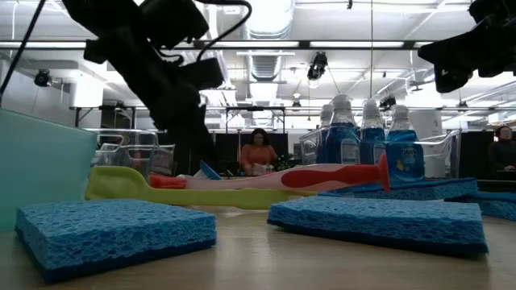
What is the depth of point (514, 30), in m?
0.294
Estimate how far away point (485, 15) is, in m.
0.353
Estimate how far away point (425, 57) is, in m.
0.345
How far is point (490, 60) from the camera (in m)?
0.310
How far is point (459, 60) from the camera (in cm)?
32.7
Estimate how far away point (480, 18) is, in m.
0.360
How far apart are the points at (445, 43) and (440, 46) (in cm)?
0.6
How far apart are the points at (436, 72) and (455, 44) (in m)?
0.106
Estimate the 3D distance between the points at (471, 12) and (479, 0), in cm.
1.8
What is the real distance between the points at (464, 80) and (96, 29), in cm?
52.3
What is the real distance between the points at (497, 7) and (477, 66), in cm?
8.5
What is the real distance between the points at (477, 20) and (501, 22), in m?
0.035
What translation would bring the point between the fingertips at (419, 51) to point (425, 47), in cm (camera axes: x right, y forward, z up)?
0.4, -0.6, 0.3
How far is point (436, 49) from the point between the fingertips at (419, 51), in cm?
1.8
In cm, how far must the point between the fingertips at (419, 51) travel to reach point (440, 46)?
2.3
